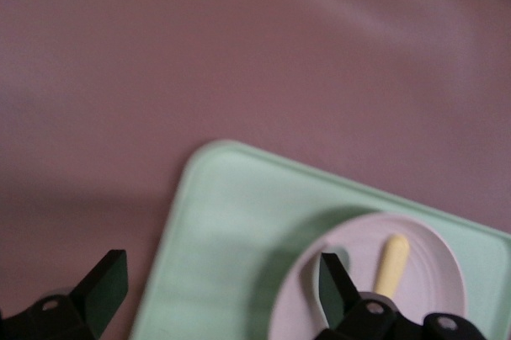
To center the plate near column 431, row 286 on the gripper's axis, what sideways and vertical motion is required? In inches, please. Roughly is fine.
right by 7; down by 3

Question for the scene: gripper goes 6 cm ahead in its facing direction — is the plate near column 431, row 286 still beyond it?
Yes

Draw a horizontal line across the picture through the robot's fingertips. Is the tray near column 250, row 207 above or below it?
Above

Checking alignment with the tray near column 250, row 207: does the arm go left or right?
right

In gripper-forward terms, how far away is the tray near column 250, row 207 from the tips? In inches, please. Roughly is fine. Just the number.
4

